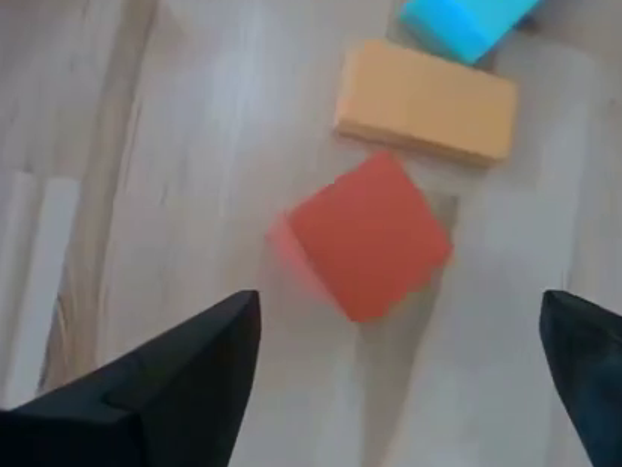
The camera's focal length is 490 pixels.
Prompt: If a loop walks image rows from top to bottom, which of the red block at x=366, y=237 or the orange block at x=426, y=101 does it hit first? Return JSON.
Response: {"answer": "the orange block"}

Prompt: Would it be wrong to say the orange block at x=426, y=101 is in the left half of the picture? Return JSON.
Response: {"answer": "yes"}

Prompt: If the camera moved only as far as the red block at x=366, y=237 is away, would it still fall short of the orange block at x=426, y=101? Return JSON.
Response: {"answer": "yes"}

